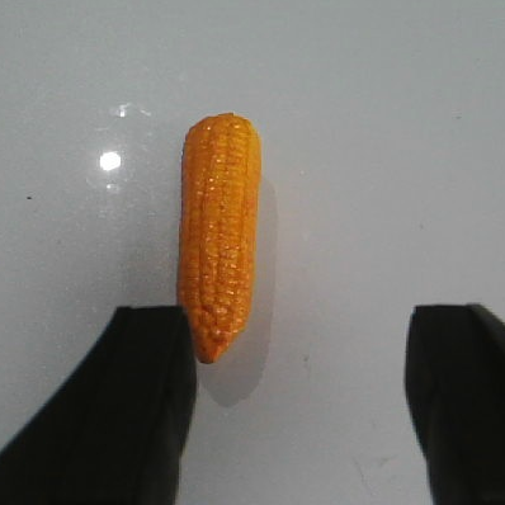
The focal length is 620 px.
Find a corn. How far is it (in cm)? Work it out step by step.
Location: (220, 232)
Edges: (214, 362), (223, 115)
Span in the image = √((223 − 214)² + (362 − 115)²) = 247 px
Actual span ≈ 13.4 cm
Depth = focal length × actual span / span in the image = 620 × 13.4 / 247 = 33.6 cm
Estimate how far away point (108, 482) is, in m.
0.073
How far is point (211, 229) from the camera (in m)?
0.320
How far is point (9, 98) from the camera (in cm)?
40.0
